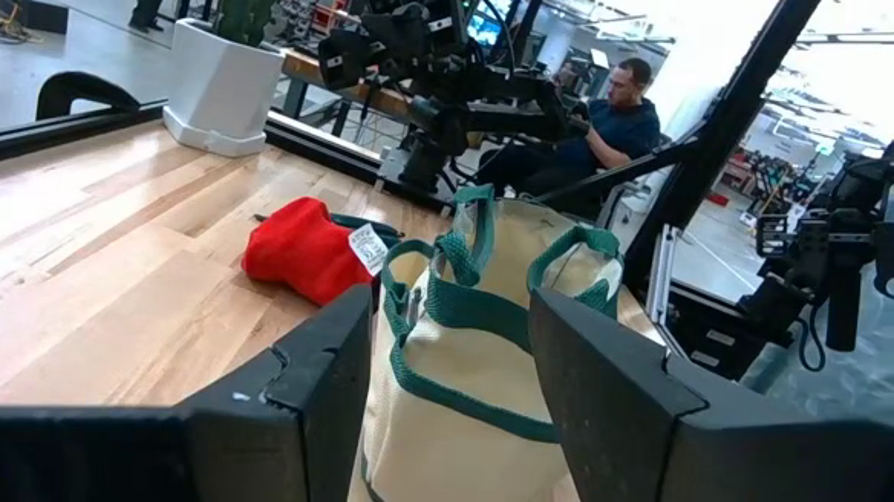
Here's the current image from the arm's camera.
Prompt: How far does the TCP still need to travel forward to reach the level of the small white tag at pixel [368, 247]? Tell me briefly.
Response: 0.267 m forward.

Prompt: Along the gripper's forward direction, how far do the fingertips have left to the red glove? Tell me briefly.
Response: Roughly 0.270 m ahead of the tips.

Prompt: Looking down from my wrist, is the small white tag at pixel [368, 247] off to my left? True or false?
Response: true

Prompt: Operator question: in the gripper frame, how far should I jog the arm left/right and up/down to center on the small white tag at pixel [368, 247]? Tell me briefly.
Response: Shift 0.042 m left and 0.090 m down.

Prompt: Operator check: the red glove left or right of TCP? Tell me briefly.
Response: My answer: left.

